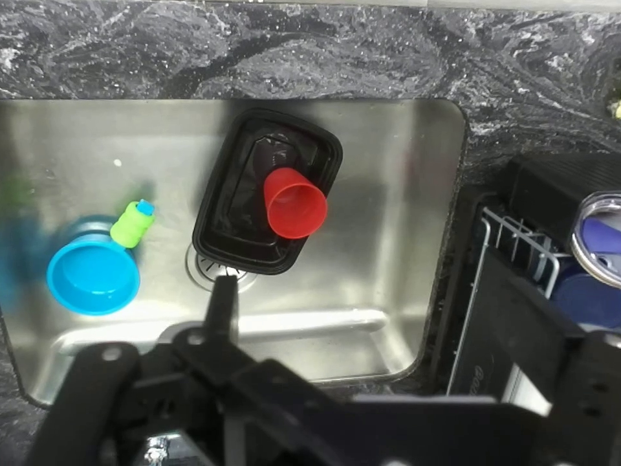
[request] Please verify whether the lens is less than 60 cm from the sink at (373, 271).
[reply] No
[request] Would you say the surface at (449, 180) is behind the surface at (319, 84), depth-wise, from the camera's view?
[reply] Yes
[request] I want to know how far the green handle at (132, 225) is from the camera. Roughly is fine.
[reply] 61 cm
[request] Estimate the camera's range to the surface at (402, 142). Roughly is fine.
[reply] 67 cm
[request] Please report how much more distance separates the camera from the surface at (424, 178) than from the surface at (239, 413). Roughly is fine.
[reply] 57 cm
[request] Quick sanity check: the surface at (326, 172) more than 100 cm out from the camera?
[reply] No
